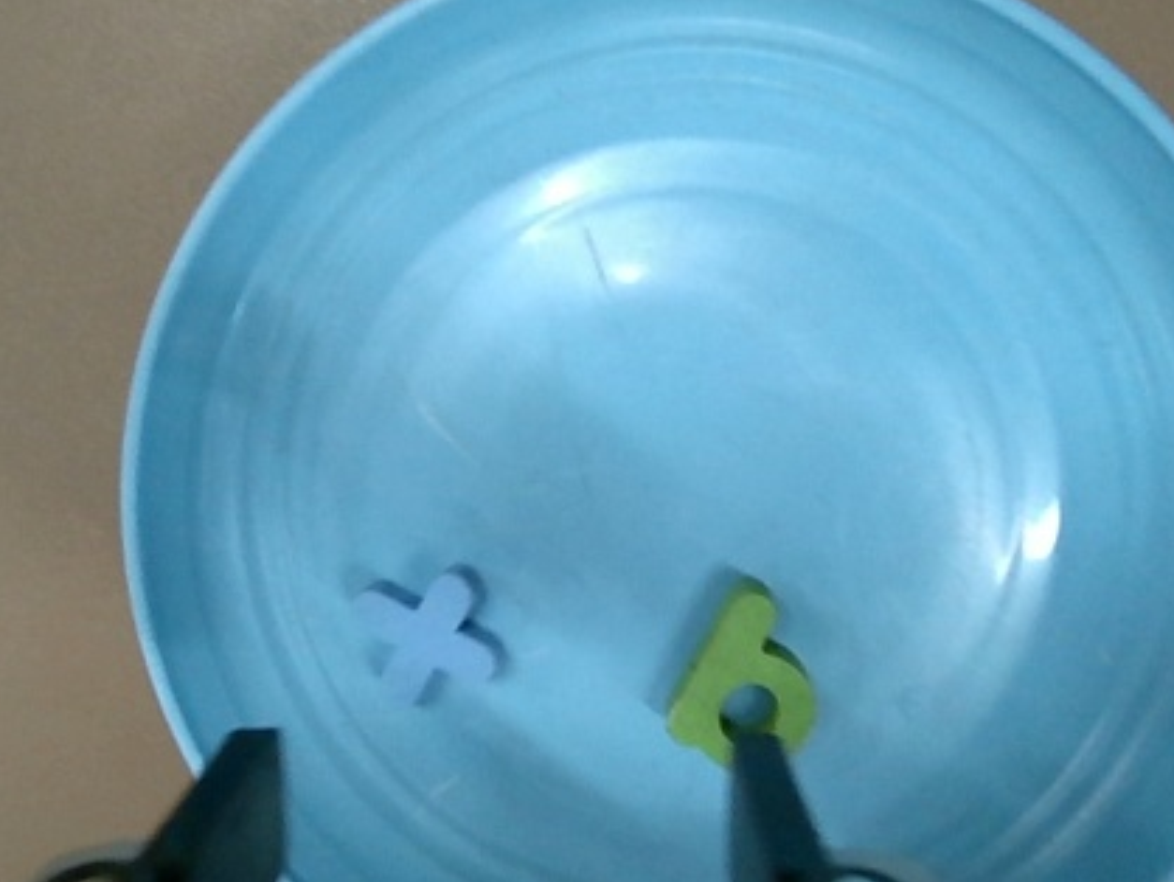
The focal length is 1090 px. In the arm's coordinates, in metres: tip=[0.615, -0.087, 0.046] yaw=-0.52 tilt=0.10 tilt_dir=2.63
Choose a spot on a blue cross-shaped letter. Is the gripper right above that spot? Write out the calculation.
Blue cross-shaped letter: pixel (428, 636)
Going straight down, the gripper lands at: (541, 711)
Gap right in the image ≈ -0.021 m
Gap up in the image ≈ 0.014 m
Image right, in the arm's axes = (cos(yaw), sin(yaw)) = (cos(-0.52), sin(-0.52)) = (0.868, -0.497)
Image up, in the arm's axes = (-sin(yaw), cos(yaw)) = (0.497, 0.868)
Move = gap right · image right + gap up · image up = -0.021 · (0.868, -0.497) + 0.014 · (0.497, 0.868) = (-0.011, 0.023) m
Target = tip + move = (0.615, -0.087) + (-0.011, 0.023) = (0.604, -0.064) m
Length of the move = √((-0.011)² + 0.023²) = 0.025 m
Lined up (within 0.02 m)? 0.025 ≥ 0.02, so no
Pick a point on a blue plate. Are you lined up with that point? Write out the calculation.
Blue plate: pixel (703, 254)
Going straight down, the gripper lands at: (541, 711)
Gap right in the image ≈ 0.031 m
Gap up in the image ≈ 0.086 m
Image right, in the arm's axes = (cos(yaw), sin(yaw)) = (cos(-0.52), sin(-0.52)) = (0.868, -0.497)
Image up, in the arm's axes = (-sin(yaw), cos(yaw)) = (0.497, 0.868)
Move = gap right · image right + gap up · image up = 0.031 · (0.868, -0.497) + 0.086 · (0.497, 0.868) = (0.070, 0.059) m
Target = tip + move = (0.615, -0.087) + (0.070, 0.059) = (0.685, -0.028) m
Length of the move = √(0.070² + 0.059²) = 0.092 m
Lined up (within 0.02 m)? 0.092 ≥ 0.02, so no
